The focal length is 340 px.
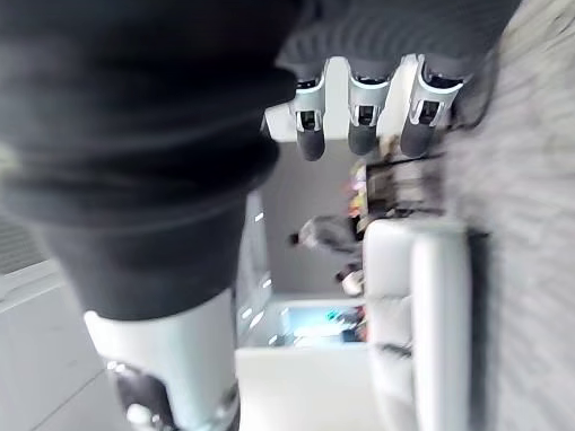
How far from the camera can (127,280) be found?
0.091 metres

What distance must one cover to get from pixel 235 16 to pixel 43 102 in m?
0.038

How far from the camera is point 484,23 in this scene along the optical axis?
0.272 ft

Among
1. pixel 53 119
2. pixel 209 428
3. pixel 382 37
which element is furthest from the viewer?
pixel 209 428

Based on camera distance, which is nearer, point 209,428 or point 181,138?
point 181,138

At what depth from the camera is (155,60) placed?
0.063m

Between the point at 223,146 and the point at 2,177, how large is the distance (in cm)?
4.6

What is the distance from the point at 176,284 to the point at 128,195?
0.100ft

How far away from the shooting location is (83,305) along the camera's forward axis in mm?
100

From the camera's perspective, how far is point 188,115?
68 mm

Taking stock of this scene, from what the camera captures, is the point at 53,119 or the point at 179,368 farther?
the point at 179,368

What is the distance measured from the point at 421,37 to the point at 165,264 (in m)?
0.088

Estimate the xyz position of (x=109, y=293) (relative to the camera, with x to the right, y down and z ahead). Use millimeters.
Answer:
(-48, 21, 93)

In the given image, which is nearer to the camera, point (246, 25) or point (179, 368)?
point (246, 25)

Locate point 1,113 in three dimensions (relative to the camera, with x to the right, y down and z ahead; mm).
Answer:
(-52, -19, 65)

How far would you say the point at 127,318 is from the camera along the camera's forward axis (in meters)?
0.099

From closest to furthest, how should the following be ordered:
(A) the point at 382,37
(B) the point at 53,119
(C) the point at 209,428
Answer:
(B) the point at 53,119
(A) the point at 382,37
(C) the point at 209,428

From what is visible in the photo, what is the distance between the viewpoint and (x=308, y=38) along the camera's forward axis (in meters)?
0.086

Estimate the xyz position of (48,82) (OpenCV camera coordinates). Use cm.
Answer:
(-4.1, -2.3, 6.2)

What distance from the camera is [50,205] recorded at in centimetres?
7.4

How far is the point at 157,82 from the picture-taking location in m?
0.064
